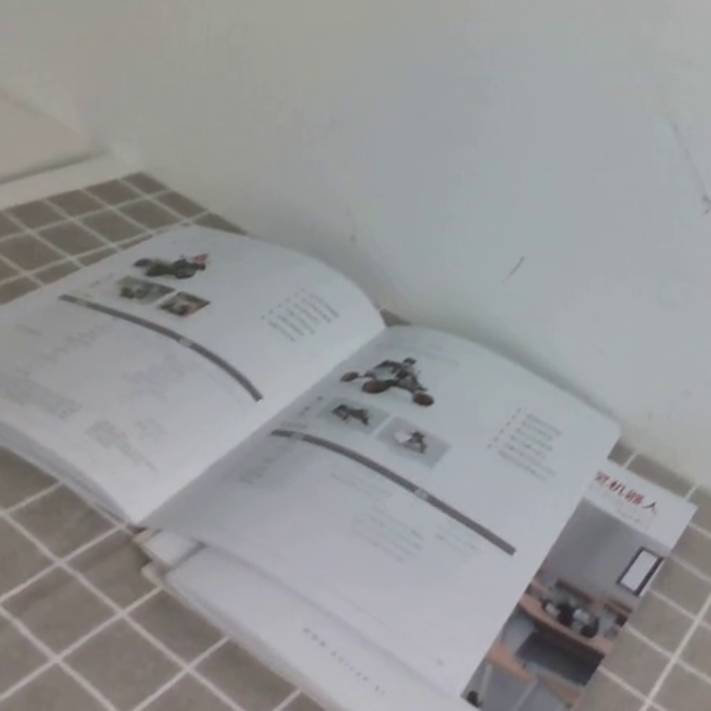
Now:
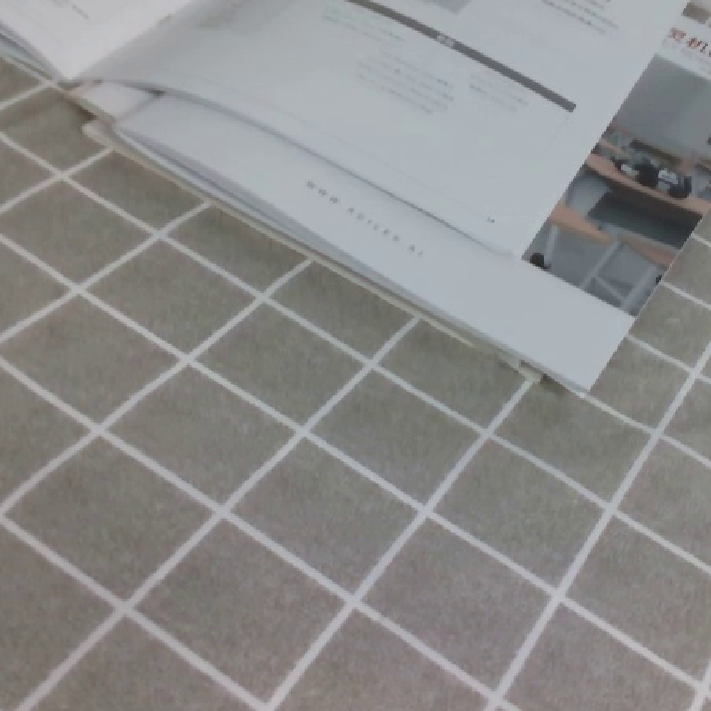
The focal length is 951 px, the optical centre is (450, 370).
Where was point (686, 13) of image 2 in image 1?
[611, 456]
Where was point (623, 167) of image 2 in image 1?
[548, 607]
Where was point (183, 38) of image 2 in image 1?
[223, 491]
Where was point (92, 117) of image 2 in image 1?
[150, 560]
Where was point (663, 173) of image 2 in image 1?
[578, 613]
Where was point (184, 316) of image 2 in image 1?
out of view
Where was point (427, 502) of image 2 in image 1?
out of view
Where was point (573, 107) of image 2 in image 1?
[513, 552]
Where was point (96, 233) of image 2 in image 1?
[143, 666]
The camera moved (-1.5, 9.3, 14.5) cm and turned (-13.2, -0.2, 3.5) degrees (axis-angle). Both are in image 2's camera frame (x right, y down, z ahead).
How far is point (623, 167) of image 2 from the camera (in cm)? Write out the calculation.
In image 1: (548, 607)
Lens distortion: small
Corrected for the turn = (548, 607) rotated by (13.2, 0.2, -3.5) degrees = (556, 377)
Parallax in y = 377 - 167 = 210 px
Pixels from centre = 377 - 370 = 7 px
Depth = (focal length * move down - pixels from centre * move ahead) / parallax = (951 * 9.3 - 7 * 14.5) / 210 = (8844.3 - 101.5) / 210 = 8742.8 / 210 = 41.6 cm
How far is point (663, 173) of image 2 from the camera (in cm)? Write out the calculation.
In image 1: (578, 613)
Lens distortion: small
Corrected for the turn = (578, 613) rotated by (13.2, 0.2, -3.5) degrees = (585, 381)
Parallax in y = 381 - 173 = 208 px
Pixels from centre = 381 - 370 = 11 px
Depth = (focal length * move down - pixels from centre * move ahead) / parallax = (951 * 9.3 - 11 * 14.5) / 208 = (8844.3 - 159.5) / 208 = 8684.8 / 208 = 41.8 cm
